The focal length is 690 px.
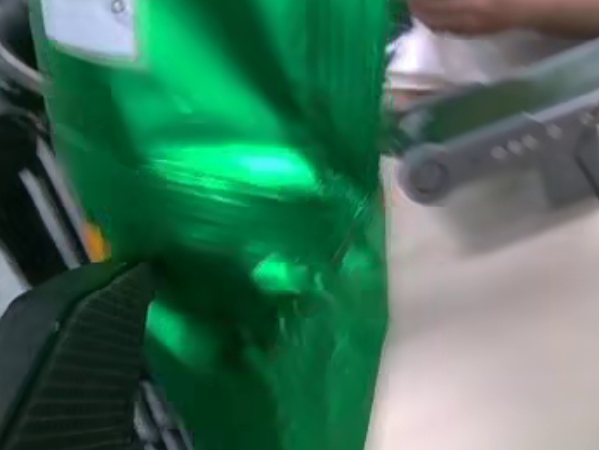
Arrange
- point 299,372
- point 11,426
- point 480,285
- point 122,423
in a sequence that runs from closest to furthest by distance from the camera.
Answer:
1. point 11,426
2. point 122,423
3. point 299,372
4. point 480,285

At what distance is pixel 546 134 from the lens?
44.5 cm

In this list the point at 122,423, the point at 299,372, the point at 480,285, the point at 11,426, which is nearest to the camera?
the point at 11,426

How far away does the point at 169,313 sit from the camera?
0.110m

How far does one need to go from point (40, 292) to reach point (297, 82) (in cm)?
4.1

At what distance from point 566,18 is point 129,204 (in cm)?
85.6

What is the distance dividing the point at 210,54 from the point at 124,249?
0.033 meters

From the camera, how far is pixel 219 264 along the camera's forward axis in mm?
103

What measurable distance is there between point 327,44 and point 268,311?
40mm

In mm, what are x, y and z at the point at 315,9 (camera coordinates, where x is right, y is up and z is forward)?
(2, 27, 87)

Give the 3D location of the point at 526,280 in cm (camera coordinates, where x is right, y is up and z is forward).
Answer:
(14.0, -3.4, 41.6)

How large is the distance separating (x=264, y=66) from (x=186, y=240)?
1.13 inches

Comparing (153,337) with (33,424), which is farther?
(153,337)

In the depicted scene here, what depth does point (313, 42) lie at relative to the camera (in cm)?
8.9

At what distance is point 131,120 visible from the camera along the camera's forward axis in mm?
97

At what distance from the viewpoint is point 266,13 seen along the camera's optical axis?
0.086 metres

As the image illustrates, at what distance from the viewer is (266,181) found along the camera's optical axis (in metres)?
0.097

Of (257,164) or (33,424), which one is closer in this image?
(33,424)

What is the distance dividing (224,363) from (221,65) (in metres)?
0.047

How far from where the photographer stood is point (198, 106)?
93mm

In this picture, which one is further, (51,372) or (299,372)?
(299,372)

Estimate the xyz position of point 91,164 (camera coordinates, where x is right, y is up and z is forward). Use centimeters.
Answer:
(-3.1, 0.9, 10.2)

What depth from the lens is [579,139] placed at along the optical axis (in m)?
0.449
